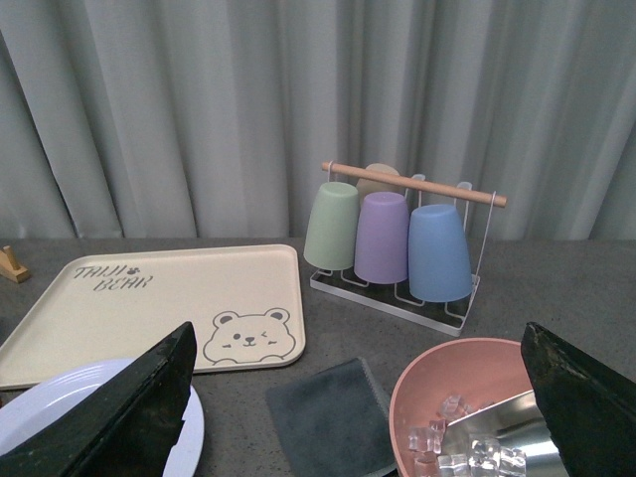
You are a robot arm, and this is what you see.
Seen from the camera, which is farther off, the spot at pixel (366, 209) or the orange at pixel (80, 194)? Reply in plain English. I can't answer that: there isn't an orange in the photo.
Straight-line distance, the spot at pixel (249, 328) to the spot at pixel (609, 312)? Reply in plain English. Straight line: 19.9 inches.
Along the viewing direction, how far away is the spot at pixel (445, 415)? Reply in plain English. Its depth is about 14.2 inches.
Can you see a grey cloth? yes
